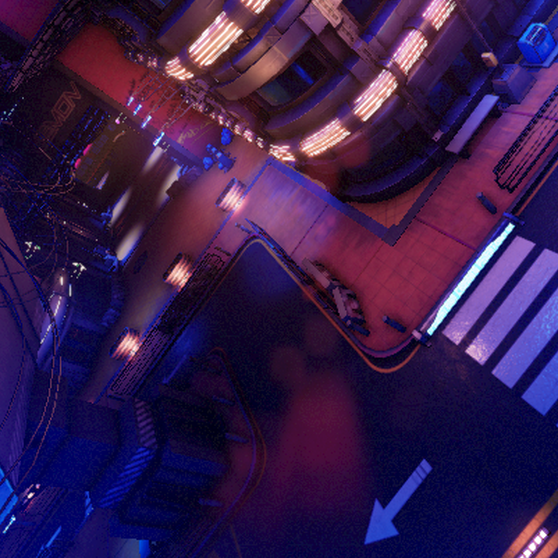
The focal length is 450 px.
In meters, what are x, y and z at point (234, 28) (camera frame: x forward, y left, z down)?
(12.08, 1.20, -6.96)

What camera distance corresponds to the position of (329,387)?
53.9ft

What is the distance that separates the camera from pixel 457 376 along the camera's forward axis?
12.7m

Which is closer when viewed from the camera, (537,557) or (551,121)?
(537,557)

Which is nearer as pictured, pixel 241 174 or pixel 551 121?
pixel 551 121

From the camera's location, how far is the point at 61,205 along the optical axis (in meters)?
52.5

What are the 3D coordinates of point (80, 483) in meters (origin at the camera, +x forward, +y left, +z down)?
(17.25, 7.02, 7.25)

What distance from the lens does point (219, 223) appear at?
30.2 meters

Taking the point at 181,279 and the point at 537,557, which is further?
the point at 181,279

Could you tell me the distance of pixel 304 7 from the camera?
1254cm

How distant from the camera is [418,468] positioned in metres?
12.5

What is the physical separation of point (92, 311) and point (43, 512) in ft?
48.6

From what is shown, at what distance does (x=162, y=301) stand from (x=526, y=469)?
2536cm

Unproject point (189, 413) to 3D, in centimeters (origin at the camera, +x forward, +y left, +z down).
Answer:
(2011, 373, 575)

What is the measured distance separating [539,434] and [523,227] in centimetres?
604

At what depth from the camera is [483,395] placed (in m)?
11.9

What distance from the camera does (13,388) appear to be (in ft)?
48.0

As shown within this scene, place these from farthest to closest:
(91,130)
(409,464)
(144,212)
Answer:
(144,212) → (91,130) → (409,464)

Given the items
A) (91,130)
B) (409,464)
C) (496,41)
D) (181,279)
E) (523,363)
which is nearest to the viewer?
(523,363)

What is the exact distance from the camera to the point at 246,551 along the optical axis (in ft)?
53.0

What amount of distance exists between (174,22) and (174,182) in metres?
26.6

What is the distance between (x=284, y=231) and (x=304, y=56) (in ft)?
34.1

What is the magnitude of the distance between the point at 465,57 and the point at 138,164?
48954 mm
